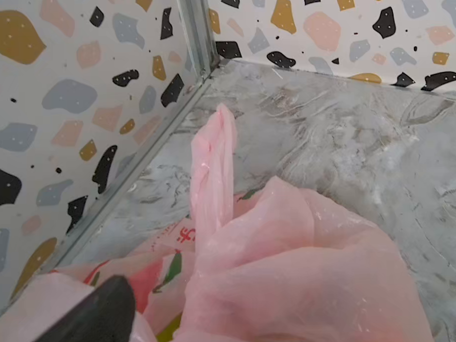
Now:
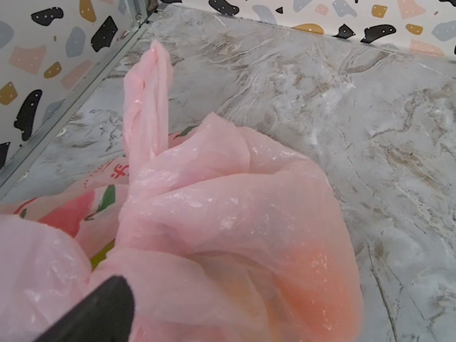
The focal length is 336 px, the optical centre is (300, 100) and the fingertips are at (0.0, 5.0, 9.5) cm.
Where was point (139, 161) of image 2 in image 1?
[205, 229]
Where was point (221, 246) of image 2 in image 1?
[287, 329]
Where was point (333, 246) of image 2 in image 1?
[411, 336]
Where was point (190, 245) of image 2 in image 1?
[255, 326]
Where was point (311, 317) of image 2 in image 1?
out of view
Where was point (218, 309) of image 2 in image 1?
out of view
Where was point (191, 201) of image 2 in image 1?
[257, 278]
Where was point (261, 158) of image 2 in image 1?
[325, 224]
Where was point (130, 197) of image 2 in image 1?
[196, 271]
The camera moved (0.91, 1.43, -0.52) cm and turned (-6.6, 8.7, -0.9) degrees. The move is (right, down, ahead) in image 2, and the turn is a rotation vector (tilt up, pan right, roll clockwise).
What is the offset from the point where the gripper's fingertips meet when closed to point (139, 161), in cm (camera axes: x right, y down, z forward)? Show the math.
Match in image 1: (205, 229)
Lens distortion: small, but non-square pixels can throw off triangulation
Depth ~ 20.3 cm
Right of the camera ~ -9.7 cm
Down from the camera ~ 3.4 cm
Offset = (right, down, depth) - fingertips = (-9.7, 3.4, 20.3) - (0.0, 5.0, 9.5) = (-9.7, -1.6, 10.8) cm
Would closing now pinch that exact spot? no
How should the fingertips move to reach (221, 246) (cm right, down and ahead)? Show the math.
Match in image 1: (287, 329)
Lens distortion: small, but non-square pixels can throw off triangulation
Depth ~ 18.9 cm
Right of the camera ~ -4.5 cm
Down from the camera ~ 7.7 cm
Offset = (right, down, depth) - fingertips = (-4.5, 7.7, 18.9) - (0.0, 5.0, 9.5) = (-4.5, 2.7, 9.4) cm
Would closing now pinch that exact spot? no
